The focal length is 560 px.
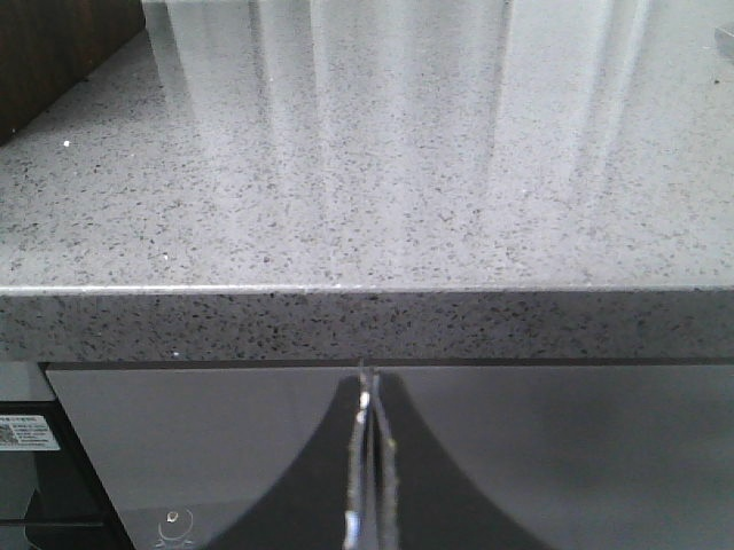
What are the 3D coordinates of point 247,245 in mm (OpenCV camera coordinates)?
(-52, -7, 235)

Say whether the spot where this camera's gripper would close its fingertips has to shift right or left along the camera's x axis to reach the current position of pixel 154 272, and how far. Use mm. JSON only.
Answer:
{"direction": "left", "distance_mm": 86}

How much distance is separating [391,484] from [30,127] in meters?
0.343

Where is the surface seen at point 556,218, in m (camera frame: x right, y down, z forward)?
(0.082, -0.020, 0.248)

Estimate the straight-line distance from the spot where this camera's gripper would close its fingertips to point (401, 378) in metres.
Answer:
0.119

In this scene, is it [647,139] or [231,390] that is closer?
[231,390]

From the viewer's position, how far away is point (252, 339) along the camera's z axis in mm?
225

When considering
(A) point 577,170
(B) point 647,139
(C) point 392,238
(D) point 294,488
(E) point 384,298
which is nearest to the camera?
(D) point 294,488

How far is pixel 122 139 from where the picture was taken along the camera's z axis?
1.044 ft

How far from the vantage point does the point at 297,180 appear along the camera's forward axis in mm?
279

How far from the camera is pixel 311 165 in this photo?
0.291m

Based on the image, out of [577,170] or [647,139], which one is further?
[647,139]

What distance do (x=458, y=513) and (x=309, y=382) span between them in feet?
0.576

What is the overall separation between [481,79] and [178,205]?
0.761 ft

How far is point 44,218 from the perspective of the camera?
253 mm

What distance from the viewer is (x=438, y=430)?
253mm

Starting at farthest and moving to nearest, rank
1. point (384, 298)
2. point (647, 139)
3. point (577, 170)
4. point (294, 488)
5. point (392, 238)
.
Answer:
point (647, 139) > point (577, 170) > point (392, 238) > point (384, 298) > point (294, 488)

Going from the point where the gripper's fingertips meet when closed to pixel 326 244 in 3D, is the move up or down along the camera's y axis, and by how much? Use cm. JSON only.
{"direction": "up", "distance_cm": 4.0}

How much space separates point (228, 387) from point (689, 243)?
20.1 centimetres

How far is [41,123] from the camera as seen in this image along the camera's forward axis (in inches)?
13.21

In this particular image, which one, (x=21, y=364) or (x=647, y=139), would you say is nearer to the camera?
(x=21, y=364)

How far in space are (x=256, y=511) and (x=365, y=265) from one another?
0.514ft

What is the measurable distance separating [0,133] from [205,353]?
0.192m

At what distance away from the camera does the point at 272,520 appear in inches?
2.65

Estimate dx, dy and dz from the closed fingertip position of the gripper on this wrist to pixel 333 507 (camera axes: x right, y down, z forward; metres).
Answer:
(-0.005, -0.002, -0.047)

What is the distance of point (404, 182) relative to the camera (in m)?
0.275

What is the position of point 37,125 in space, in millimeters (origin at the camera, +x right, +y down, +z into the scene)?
(-196, -81, 333)
